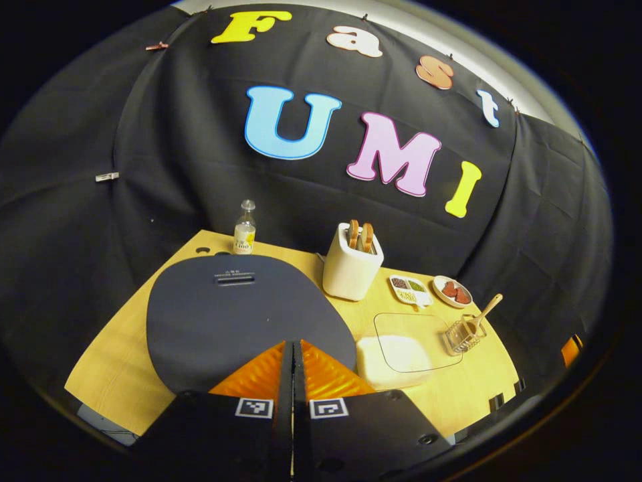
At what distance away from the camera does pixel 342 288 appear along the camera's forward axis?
56.4cm

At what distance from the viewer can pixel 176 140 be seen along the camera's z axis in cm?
53.9

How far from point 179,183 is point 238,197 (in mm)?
234

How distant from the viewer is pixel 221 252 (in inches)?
24.36

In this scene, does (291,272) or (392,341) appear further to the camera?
(392,341)

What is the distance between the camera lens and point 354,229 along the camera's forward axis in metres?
0.568

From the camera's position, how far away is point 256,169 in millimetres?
669

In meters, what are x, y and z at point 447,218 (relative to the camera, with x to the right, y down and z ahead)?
(0.600, -0.120, 0.875)

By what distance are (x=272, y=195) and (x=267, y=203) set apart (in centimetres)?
3.8

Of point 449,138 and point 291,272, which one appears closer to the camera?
point 291,272

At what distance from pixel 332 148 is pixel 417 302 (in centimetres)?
65.8

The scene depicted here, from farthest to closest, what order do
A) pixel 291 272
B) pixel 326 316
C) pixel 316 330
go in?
pixel 291 272, pixel 326 316, pixel 316 330

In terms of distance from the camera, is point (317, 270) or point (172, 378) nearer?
point (172, 378)

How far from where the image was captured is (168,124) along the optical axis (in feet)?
1.647

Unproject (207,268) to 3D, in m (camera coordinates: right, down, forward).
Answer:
(-0.143, 0.040, 0.242)

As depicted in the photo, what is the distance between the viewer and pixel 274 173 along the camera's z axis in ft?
2.254

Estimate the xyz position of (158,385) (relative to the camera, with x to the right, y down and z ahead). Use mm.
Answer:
(-245, 264, 183)

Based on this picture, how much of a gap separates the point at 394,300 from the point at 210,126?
0.900 m

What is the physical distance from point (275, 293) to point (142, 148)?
0.779m

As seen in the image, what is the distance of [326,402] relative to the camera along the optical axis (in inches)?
2.54

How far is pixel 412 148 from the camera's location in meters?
0.712

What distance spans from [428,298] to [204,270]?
0.722 meters

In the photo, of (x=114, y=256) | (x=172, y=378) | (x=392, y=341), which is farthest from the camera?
(x=114, y=256)
